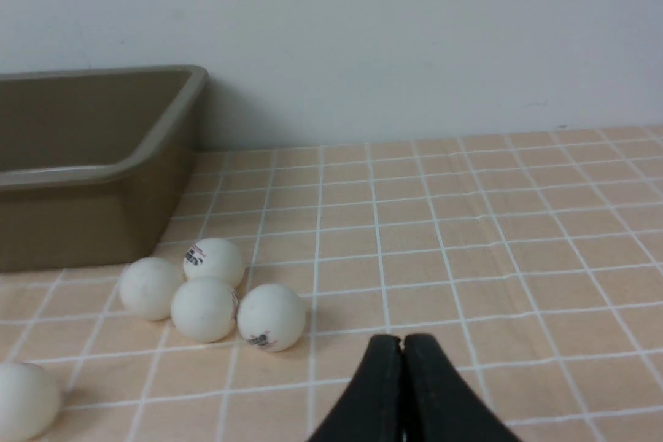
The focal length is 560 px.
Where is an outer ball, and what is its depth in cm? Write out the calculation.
Pixel: (272, 316)
Edge pixels: (240, 302), (303, 332)
Apparent span = √((303 − 240)² + (332 − 302)²) = 70 px
Actual span ≈ 4.1 cm
Depth = focal length × actual span / apparent span = 560 × 4.1 / 70 = 32.8 cm
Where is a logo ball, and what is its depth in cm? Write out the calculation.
Pixel: (213, 260)
Edge pixels: (185, 254), (244, 267)
Apparent span = √((244 − 185)² + (267 − 254)²) = 60 px
Actual span ≈ 3.9 cm
Depth = focal length × actual span / apparent span = 560 × 3.9 / 60 = 36.4 cm
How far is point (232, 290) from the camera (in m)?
0.349
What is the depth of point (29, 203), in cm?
37.2
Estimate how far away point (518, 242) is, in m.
0.421
